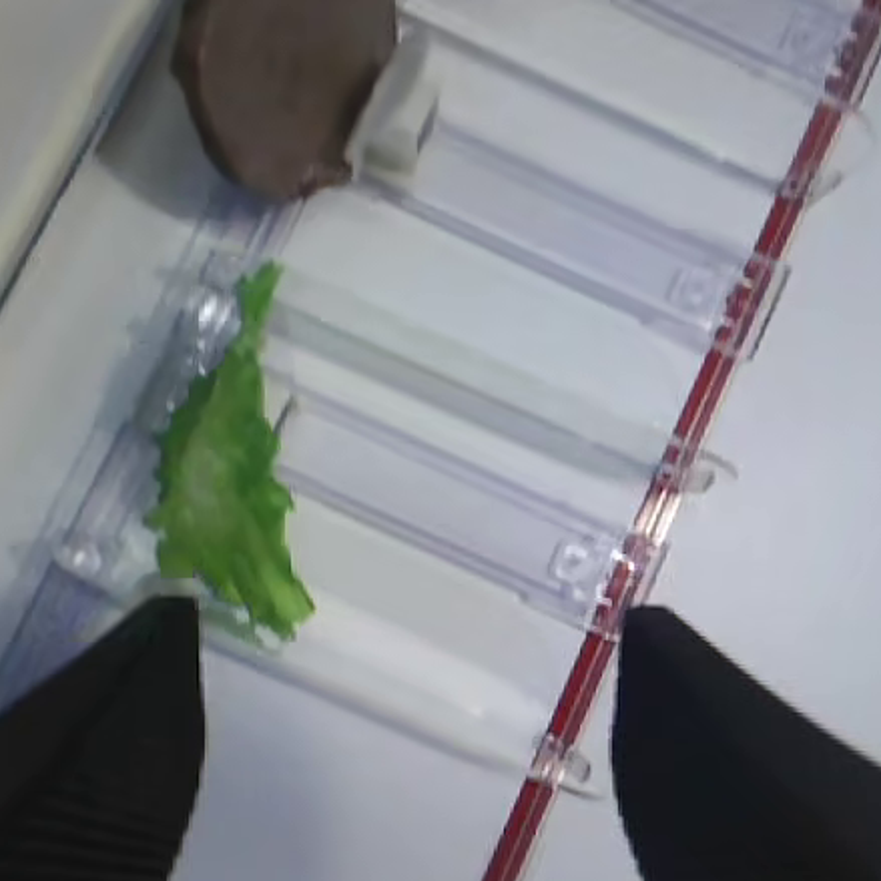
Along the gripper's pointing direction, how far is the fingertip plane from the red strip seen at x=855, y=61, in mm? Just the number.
286
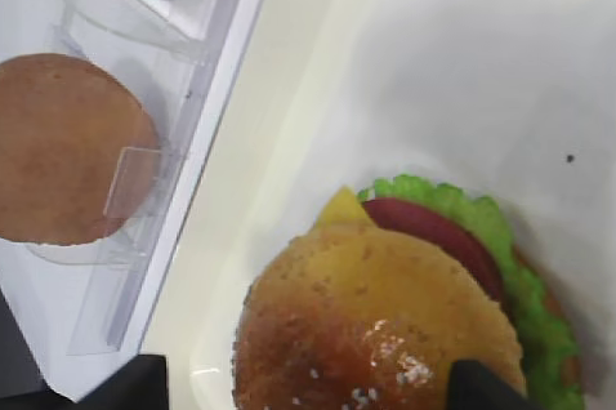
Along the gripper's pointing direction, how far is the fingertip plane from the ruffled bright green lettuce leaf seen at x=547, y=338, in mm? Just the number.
34
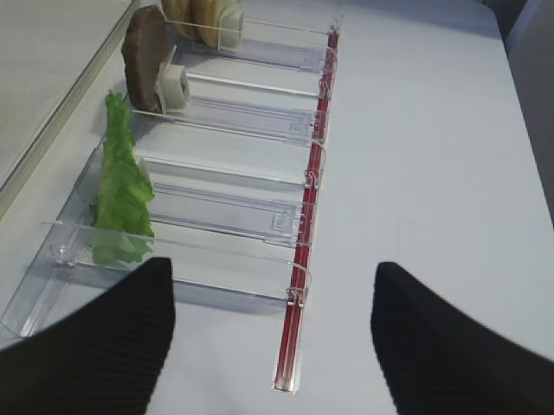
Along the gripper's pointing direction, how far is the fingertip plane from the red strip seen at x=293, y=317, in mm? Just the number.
132
